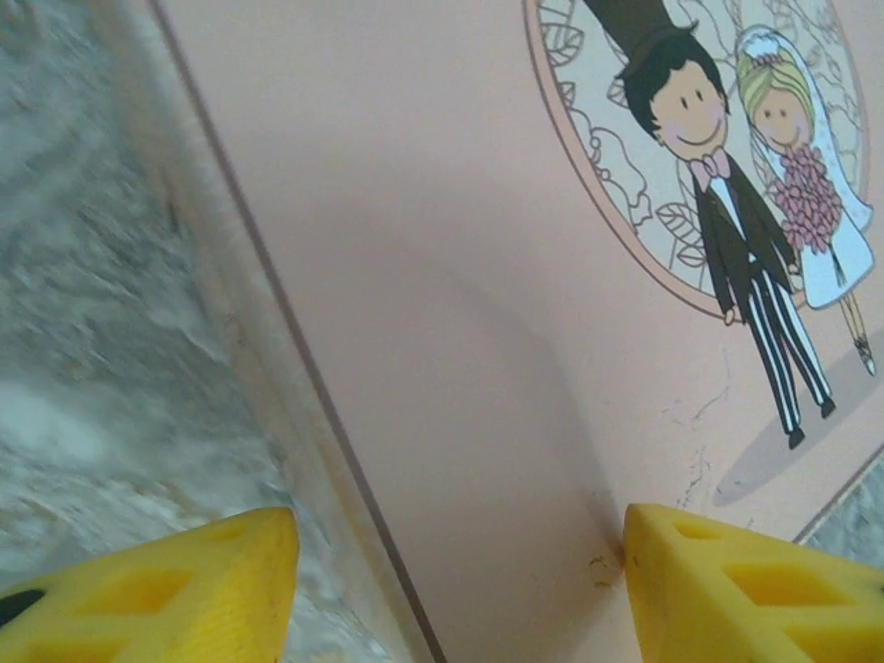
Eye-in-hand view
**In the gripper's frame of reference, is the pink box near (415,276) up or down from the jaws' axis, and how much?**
4 cm up

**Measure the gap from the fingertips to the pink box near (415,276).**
~5 cm

